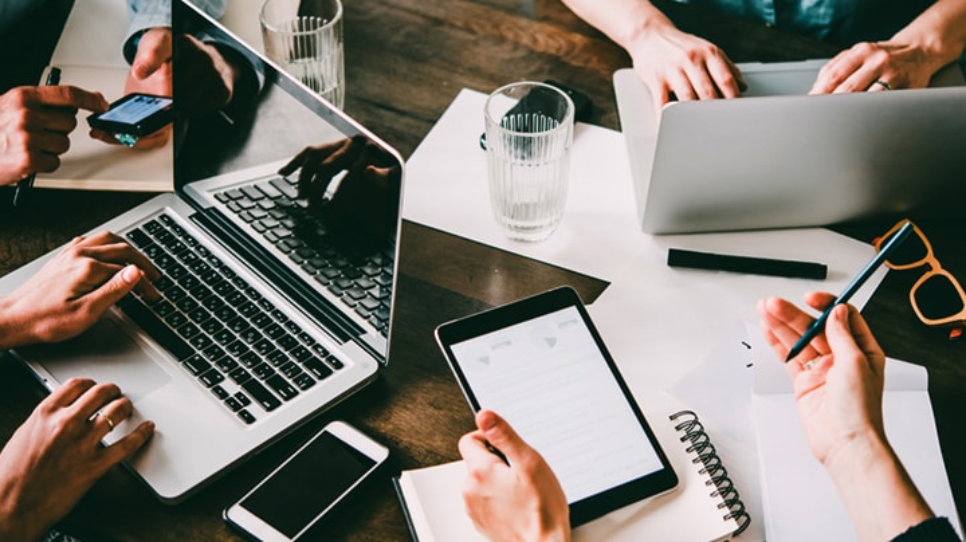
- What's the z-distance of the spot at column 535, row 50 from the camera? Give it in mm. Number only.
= 1314
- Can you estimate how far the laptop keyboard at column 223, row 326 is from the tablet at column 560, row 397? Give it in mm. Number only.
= 284
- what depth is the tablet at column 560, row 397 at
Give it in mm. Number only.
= 996
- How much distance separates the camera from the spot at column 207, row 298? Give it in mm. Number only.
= 1085
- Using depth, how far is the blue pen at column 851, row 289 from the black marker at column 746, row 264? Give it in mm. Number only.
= 158
